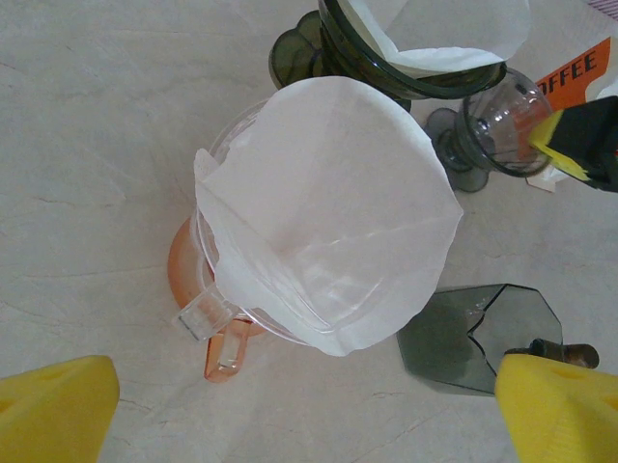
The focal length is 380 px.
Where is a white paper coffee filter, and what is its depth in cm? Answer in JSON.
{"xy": [328, 213], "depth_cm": 18.2}
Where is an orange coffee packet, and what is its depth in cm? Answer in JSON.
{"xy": [577, 77], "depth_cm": 41.5}
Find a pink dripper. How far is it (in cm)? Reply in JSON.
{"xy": [227, 352], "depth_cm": 23.2}
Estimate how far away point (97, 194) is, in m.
0.28
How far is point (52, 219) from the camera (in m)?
0.26
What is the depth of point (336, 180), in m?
0.17
